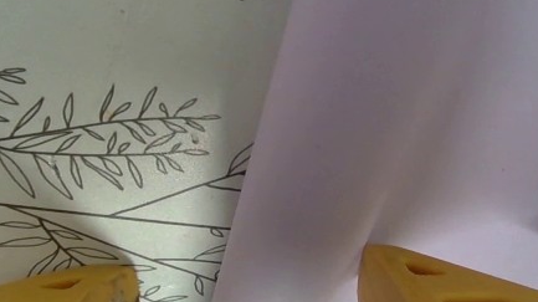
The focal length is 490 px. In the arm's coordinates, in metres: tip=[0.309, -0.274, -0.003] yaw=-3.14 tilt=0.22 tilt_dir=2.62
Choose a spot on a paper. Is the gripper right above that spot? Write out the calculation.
Paper: pixel (447, 118)
Going straight down, the gripper lands at: (238, 273)
Offset right in the image ≈ 0.036 m
Offset up in the image ≈ 0.030 m
Image right, in the arm's axes = (cos(yaw), sin(yaw)) = (cos(-3.14), sin(-3.14)) = (-1.000, -0.002)
Image up, in the arm's axes = (-sin(yaw), cos(yaw)) = (0.002, -1.000)
Move = offset right × image right + offset up × image up = 0.036 × (-1.000, -0.002) + 0.030 × (0.002, -1.000) = (-0.036, -0.030) m
Goal = tip + move = (0.309, -0.274) + (-0.036, -0.030) = (0.273, -0.304) m
Length of the move = √((-0.036)² + (-0.030)²) = 0.047 m
Lined up (within 0.02 m)? 0.047 ≥ 0.02, so no
